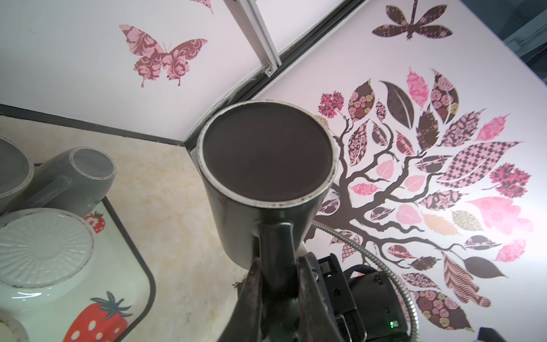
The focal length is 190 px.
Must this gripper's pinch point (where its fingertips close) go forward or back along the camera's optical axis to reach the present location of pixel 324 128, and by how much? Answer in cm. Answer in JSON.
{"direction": "forward", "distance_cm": 2.3}

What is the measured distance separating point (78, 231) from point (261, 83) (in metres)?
0.60

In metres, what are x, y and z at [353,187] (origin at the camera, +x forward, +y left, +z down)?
(0.609, -0.243, 0.072)

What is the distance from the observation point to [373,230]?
0.59 m

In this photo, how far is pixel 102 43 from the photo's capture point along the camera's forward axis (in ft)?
1.15

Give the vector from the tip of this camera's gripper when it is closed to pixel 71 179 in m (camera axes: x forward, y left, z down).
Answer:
(0.142, 0.254, -0.032)

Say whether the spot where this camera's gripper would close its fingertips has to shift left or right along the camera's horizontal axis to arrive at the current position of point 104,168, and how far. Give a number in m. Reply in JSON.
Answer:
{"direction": "left", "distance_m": 0.243}

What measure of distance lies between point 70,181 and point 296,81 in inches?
24.25

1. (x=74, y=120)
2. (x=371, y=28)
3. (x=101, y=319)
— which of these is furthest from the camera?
(x=371, y=28)

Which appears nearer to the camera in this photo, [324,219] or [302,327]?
[302,327]

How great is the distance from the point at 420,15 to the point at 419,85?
205 millimetres

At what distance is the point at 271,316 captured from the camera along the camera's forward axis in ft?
0.21

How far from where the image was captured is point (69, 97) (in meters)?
0.38

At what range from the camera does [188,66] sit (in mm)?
505

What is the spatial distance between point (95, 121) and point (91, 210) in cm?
25.6

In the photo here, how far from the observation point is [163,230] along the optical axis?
0.42 metres

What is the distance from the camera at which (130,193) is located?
40.0cm

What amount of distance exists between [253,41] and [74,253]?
1.894 feet

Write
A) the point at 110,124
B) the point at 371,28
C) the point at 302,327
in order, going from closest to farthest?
1. the point at 302,327
2. the point at 110,124
3. the point at 371,28

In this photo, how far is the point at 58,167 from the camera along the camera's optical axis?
233mm

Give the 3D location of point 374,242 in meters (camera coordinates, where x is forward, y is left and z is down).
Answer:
(0.585, -0.299, 0.228)

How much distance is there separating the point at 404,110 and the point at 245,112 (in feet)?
2.05

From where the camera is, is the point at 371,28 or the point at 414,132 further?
the point at 371,28

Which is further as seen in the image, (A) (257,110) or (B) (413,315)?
(B) (413,315)

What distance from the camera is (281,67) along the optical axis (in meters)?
0.67

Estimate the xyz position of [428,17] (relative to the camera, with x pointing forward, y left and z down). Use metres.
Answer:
(0.577, -0.458, -0.411)

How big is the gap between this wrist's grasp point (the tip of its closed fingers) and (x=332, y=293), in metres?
0.12
